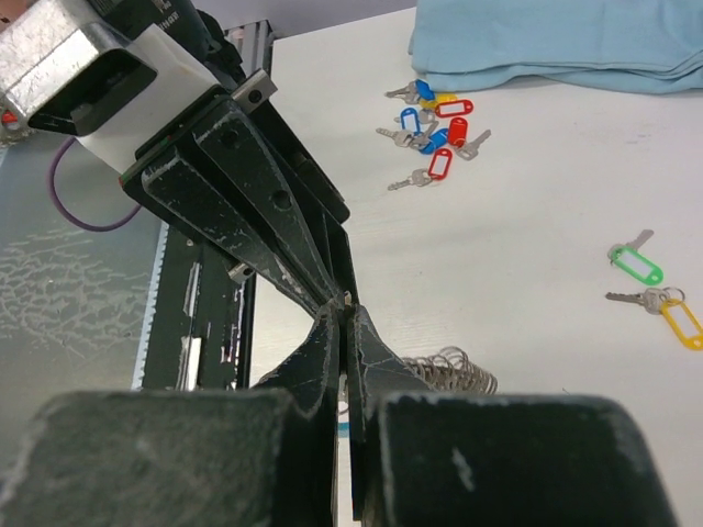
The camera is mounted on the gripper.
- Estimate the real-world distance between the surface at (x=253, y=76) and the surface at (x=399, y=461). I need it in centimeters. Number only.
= 18.5
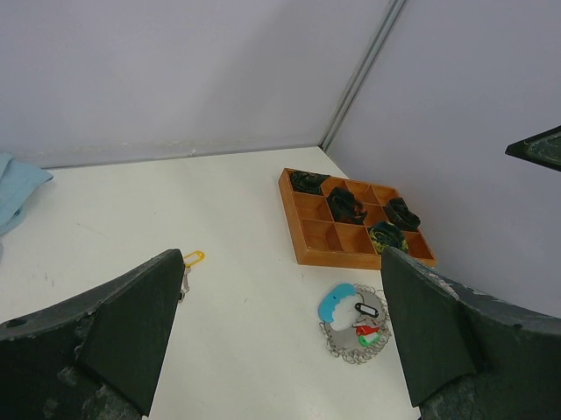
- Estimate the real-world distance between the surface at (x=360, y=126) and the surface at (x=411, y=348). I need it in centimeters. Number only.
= 97.8
